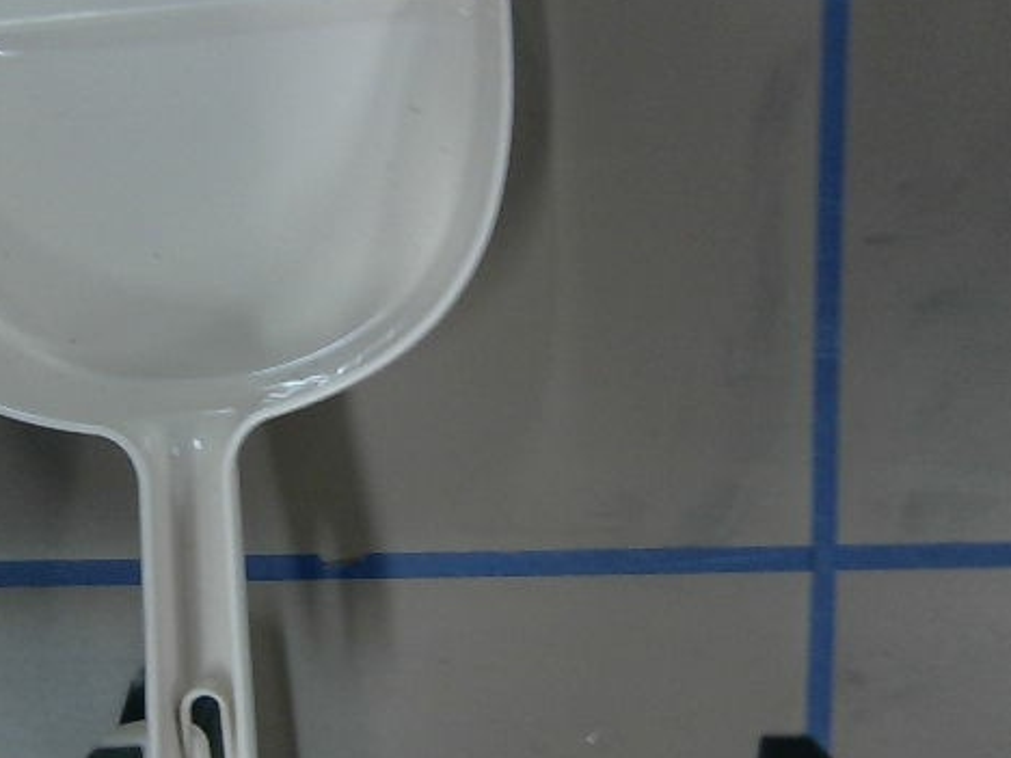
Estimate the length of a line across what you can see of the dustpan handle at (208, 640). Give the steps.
Real size ≈ 3.1 cm
Edge pixels: (146, 644), (247, 638)
Size in the image = √((247 − 146)² + (644 − 638)²) = 101 px
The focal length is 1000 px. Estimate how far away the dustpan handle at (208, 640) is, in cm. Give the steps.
Depth = focal length × real size ÷ size in the image = 1000 × 3.1 ÷ 101 = 30.7 cm
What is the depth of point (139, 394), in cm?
35.1
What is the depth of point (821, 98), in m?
0.41
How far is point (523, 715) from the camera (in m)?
0.42
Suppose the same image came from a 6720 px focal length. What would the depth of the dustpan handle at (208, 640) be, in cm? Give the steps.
Depth = focal length × real size ÷ size in the image = 6720 × 3.1 ÷ 101 = 206.3 cm
